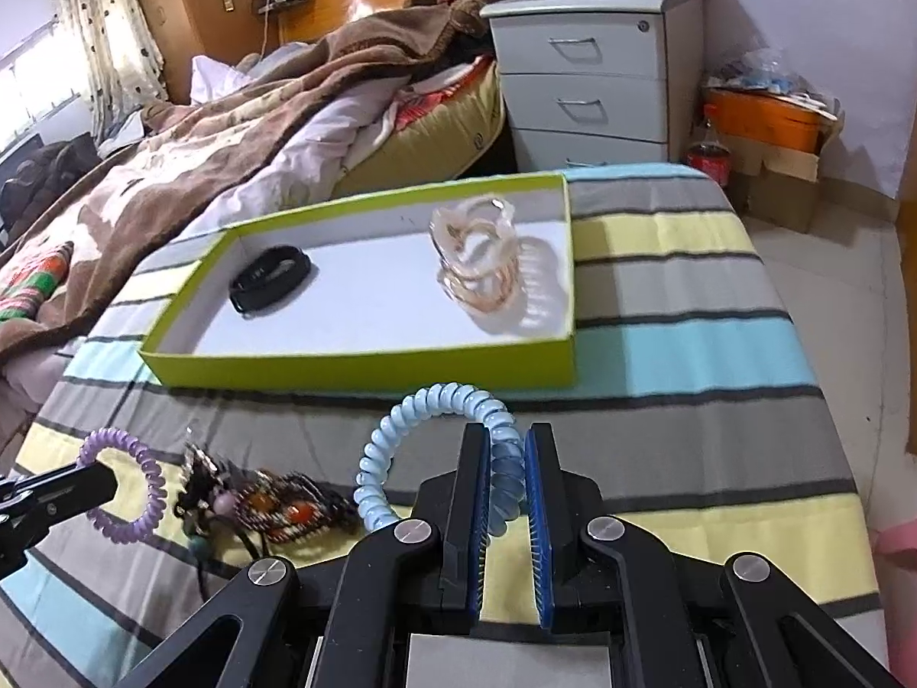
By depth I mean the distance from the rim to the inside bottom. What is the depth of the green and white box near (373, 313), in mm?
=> 31
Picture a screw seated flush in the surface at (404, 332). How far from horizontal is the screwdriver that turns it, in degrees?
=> 89
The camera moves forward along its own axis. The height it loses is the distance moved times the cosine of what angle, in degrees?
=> 45
